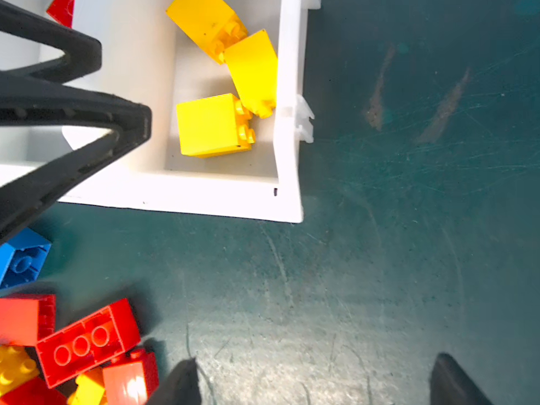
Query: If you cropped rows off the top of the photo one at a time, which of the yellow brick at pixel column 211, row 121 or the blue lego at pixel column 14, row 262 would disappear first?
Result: the yellow brick
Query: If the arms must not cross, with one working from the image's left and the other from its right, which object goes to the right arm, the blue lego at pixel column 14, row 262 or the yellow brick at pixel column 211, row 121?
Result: the yellow brick
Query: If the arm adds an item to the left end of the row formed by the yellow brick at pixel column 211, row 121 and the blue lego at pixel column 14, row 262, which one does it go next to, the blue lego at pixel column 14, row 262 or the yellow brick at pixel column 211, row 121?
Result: the blue lego
